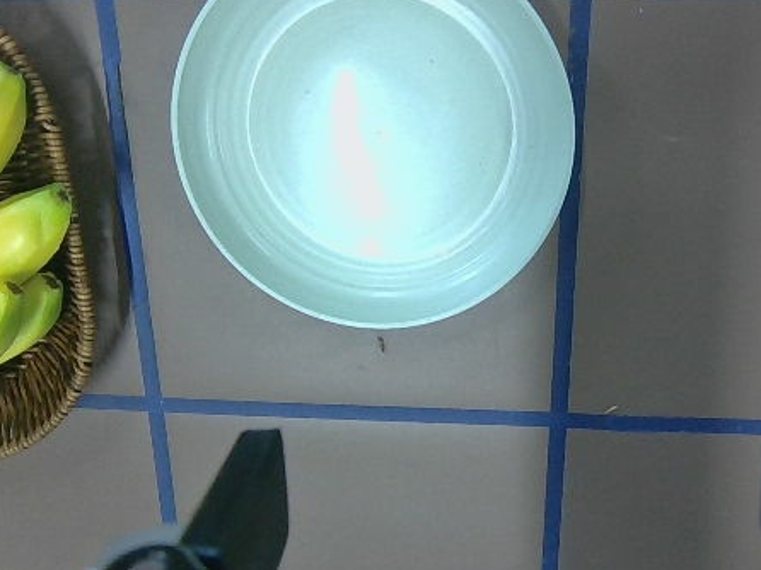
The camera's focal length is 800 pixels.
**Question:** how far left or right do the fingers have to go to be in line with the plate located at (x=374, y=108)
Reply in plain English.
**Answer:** 6.3 centimetres to the left.

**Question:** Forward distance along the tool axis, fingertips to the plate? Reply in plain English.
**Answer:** Around 25.9 centimetres to go.

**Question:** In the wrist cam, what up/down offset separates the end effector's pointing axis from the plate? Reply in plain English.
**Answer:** Approximately 5.8 centimetres up.

